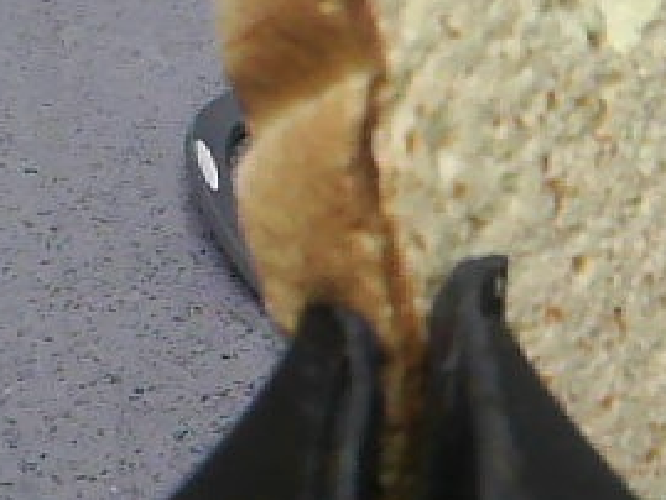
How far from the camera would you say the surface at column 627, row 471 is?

5.7 in.

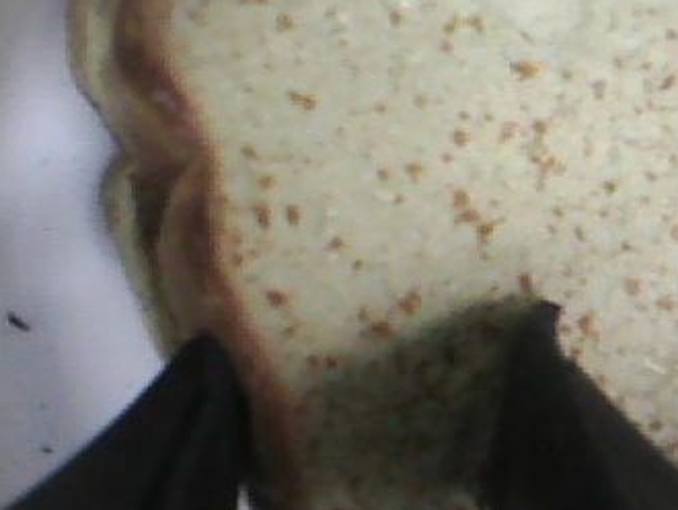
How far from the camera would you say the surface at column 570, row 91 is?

4.9 in.

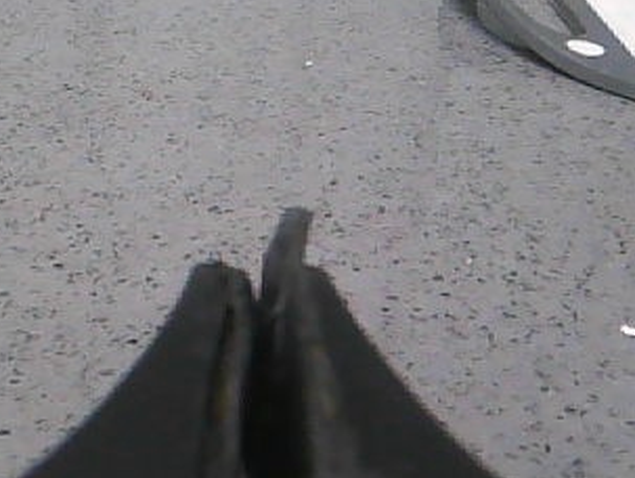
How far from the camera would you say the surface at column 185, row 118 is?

13.7 in.

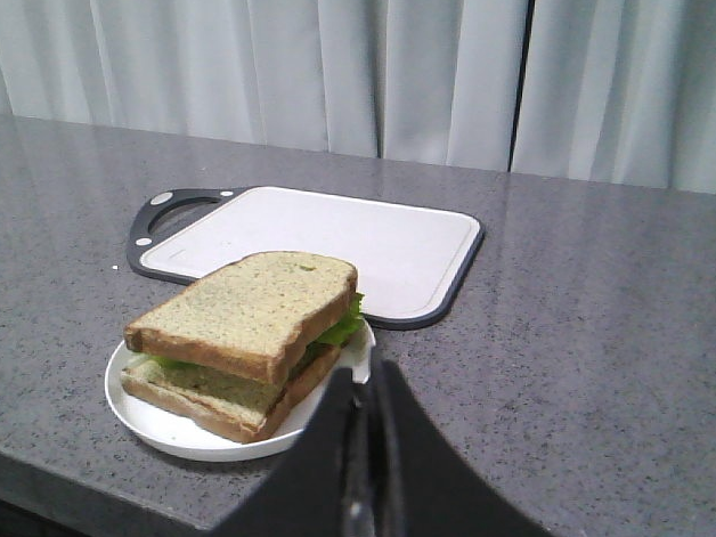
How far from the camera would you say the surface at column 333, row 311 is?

14.5 in.

